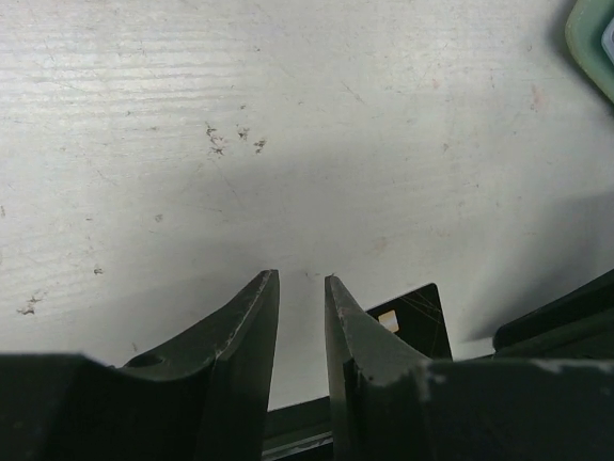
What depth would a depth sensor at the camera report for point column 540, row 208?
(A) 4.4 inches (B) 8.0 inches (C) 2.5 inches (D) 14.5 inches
(B) 8.0 inches
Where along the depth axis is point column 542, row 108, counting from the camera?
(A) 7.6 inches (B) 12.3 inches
(A) 7.6 inches
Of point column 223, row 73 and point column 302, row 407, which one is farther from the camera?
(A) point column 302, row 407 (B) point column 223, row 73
(A) point column 302, row 407
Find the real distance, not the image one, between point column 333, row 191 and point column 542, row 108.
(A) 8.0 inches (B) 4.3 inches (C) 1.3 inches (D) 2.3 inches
(B) 4.3 inches
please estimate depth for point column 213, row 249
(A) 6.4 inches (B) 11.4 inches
(A) 6.4 inches
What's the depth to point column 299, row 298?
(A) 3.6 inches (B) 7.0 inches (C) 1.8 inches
(B) 7.0 inches
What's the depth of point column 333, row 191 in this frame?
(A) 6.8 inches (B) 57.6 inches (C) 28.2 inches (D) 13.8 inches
(A) 6.8 inches
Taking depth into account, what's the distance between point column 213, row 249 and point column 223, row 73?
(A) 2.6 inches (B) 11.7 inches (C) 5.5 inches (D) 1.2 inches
(A) 2.6 inches
